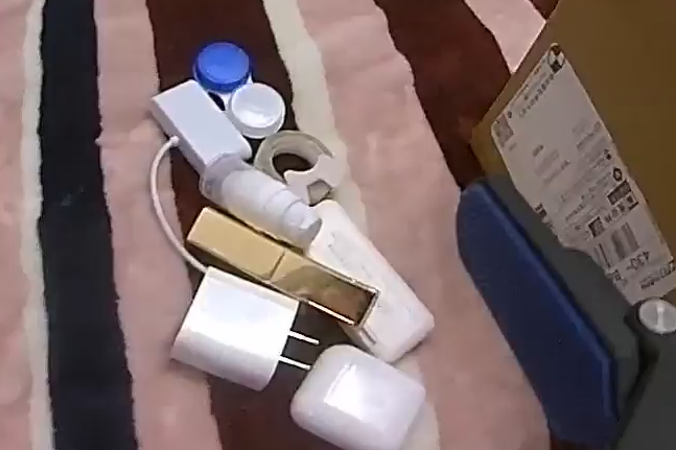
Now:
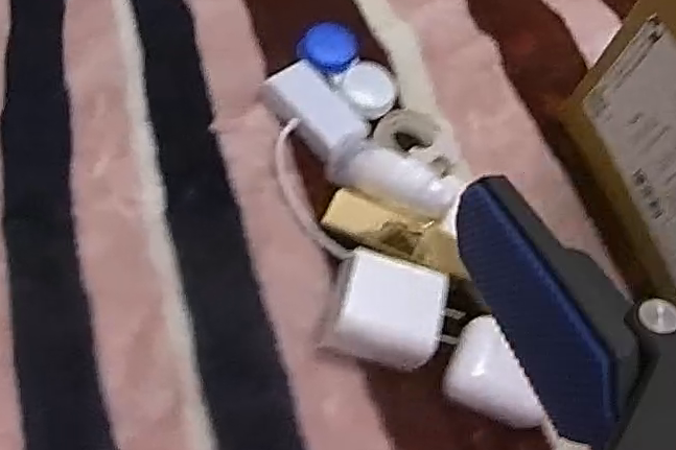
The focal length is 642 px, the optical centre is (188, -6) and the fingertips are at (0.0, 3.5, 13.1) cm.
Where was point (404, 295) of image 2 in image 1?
[251, 318]
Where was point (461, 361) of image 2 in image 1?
[311, 387]
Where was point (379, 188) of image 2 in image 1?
[246, 210]
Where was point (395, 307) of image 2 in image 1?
[240, 328]
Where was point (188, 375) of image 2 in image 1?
[39, 370]
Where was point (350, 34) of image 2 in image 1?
[245, 54]
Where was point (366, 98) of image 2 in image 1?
[254, 118]
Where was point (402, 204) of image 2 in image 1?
[265, 227]
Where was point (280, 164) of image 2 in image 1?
[155, 180]
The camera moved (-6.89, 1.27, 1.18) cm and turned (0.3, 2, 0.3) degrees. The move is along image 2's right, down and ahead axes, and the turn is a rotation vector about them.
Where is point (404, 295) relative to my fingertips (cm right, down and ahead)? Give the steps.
Match in image 1: (251, 318)
Lens distortion: too large to triangulate
Depth ≈ 22.6 cm
Right of the camera ≈ 8.7 cm
Down from the camera ≈ 12.0 cm
From the fingertips = (right, down, depth) − fingertips = (8.7, 12.0, 22.6) − (0.0, 3.5, 13.1) = (8.7, 8.5, 9.5) cm
Between the fingers? no
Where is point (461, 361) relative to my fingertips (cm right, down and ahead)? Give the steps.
Match in image 1: (311, 387)
Lens distortion: too large to triangulate
Depth ≈ 21.1 cm
Right of the camera ≈ 11.0 cm
Down from the camera ≈ 14.8 cm
From the fingertips = (right, down, depth) − fingertips = (11.0, 14.8, 21.1) − (0.0, 3.5, 13.1) = (11.0, 11.3, 8.0) cm
Between the fingers? no
